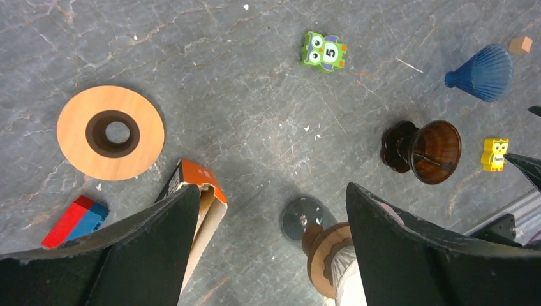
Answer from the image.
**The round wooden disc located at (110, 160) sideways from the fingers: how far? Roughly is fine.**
left by 21cm

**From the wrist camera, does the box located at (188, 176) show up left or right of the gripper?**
left

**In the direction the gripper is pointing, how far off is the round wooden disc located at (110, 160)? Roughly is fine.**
roughly 14cm

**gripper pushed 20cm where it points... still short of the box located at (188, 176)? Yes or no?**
no

